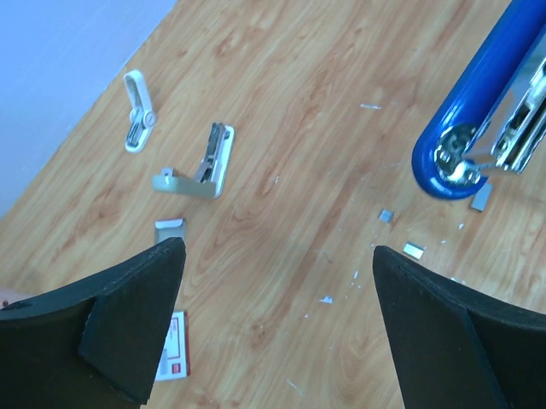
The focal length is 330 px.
[INFO] the blue stapler lateral displacement: right by 8.3 cm
[INFO] fingertip plane to the blue stapler: 2.8 cm
